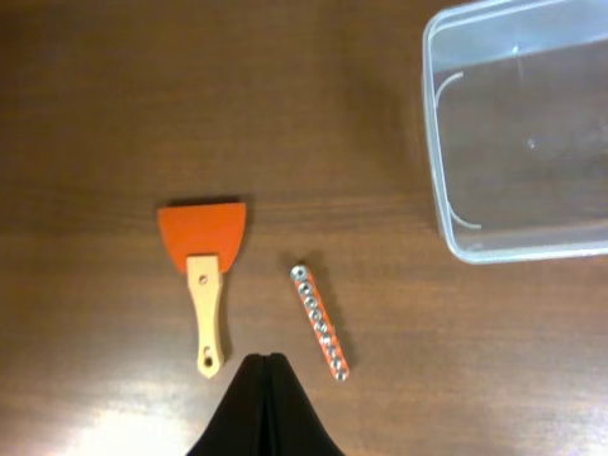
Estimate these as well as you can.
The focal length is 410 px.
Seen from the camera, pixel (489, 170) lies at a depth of 0.397 meters.
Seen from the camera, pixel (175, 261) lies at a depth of 0.433 meters.
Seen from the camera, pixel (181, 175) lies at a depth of 0.444 meters.
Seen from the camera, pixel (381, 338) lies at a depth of 0.416 meters.
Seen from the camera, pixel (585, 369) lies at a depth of 0.390 meters.
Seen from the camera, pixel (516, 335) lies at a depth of 0.398 meters.
